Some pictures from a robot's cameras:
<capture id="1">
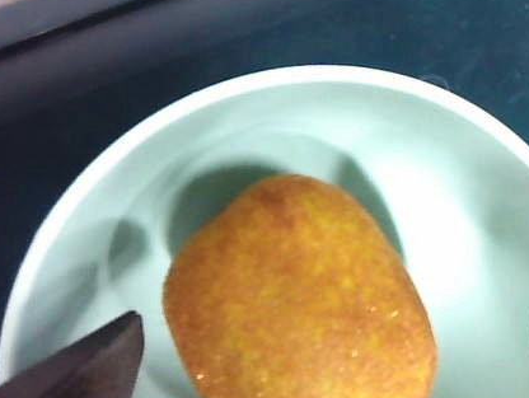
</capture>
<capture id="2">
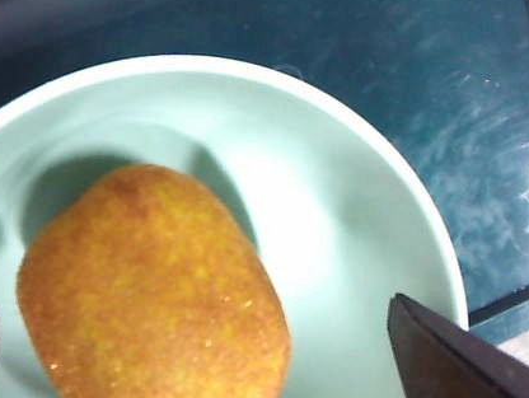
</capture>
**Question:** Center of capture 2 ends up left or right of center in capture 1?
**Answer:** right

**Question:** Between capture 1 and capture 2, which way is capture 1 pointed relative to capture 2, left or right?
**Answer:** left

